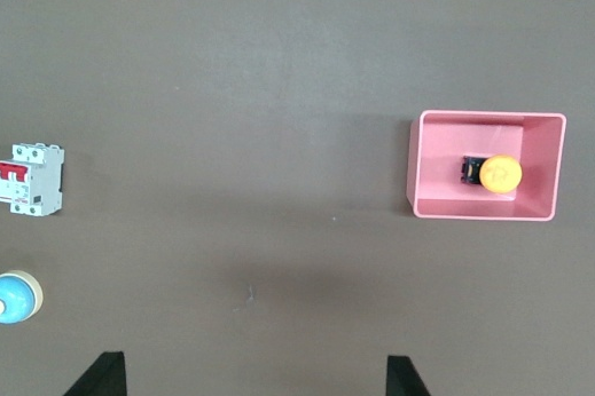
Does the TCP fall short of the pink bin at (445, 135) after 0.5 meters along its heading? Reply YES or NO.

NO.

For alignment with the yellow button, what lateral step should the arm take, in m? Number only. Count left as positive.

-0.221

The yellow button: how far in front of the fingers, along the direction the hand points, in m? Number only.

0.276

What lateral offset separates the pink bin from the gripper's fingertips, in m? Number only. Use signs: + is left.

-0.193

